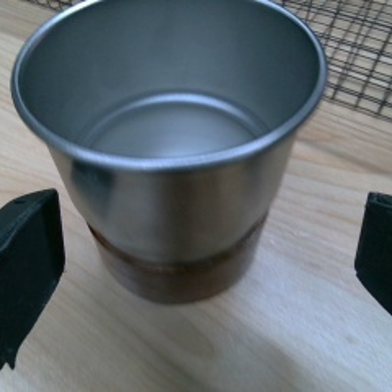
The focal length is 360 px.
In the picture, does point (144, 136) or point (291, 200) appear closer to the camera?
point (144, 136)

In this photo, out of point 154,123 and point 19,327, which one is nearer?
point 19,327

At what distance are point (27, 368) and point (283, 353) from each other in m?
0.09

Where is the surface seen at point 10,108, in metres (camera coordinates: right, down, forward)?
(-0.110, -0.052, 0.205)

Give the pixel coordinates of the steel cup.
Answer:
(174, 154)

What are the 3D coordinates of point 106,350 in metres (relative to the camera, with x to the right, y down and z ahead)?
(-0.032, 0.056, 0.126)

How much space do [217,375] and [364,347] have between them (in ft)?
0.17

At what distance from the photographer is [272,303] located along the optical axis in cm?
13.7

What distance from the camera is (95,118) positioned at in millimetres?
125

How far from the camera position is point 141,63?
0.12 m

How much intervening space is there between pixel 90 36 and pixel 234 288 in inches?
4.09

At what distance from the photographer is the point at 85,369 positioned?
12.2cm

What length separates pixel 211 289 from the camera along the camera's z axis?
0.13 meters

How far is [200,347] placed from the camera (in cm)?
12.7

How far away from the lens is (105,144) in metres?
0.13

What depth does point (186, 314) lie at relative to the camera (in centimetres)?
13.4

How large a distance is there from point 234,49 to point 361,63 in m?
0.15

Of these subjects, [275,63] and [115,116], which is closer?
[275,63]
